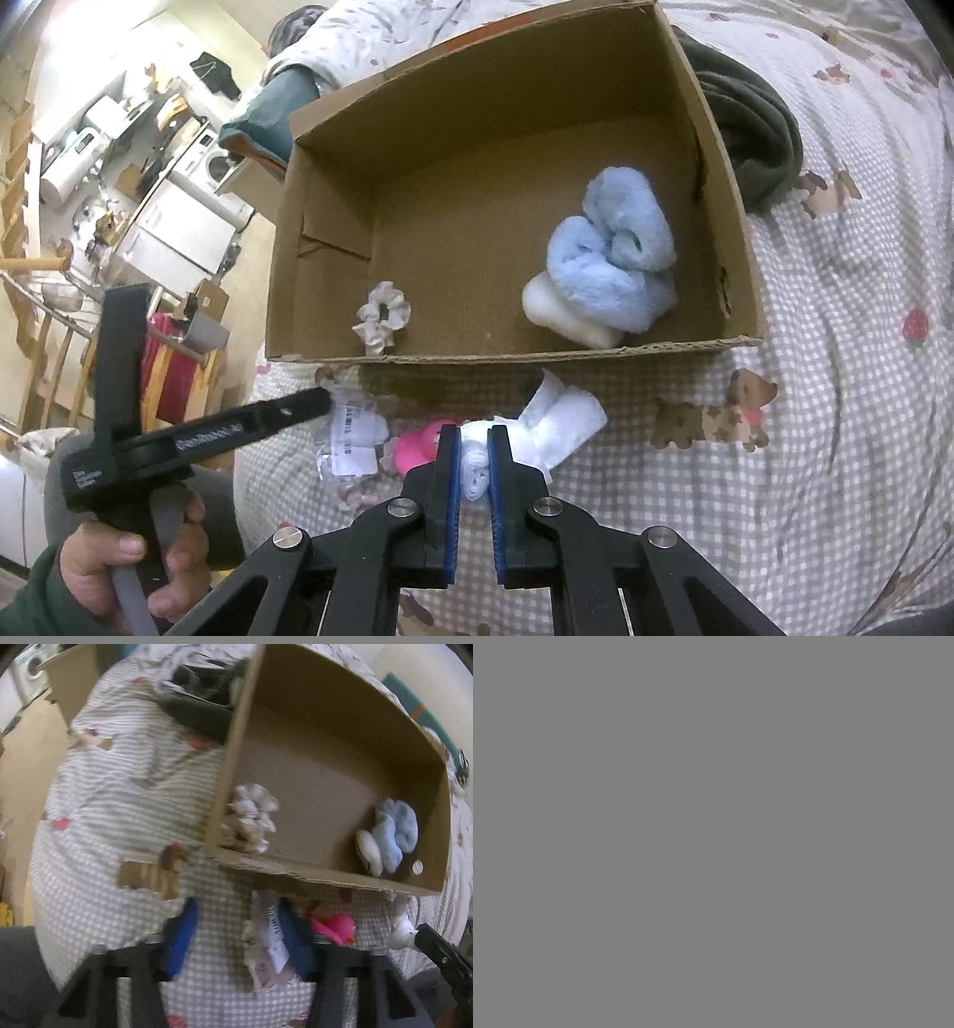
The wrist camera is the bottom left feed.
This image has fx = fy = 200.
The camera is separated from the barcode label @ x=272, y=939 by 4.6 inches.
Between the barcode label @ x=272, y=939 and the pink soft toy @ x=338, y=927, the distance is 2.5 inches.
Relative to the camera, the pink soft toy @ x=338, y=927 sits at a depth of 5.4 inches.
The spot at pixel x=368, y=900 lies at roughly 7.8 inches from the camera.
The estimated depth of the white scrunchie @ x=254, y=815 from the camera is 6.8 inches.
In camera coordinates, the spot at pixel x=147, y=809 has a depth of 6.7 inches.
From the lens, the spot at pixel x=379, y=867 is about 7.3 inches away.
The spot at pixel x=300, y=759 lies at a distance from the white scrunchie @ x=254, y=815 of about 3.8 inches.
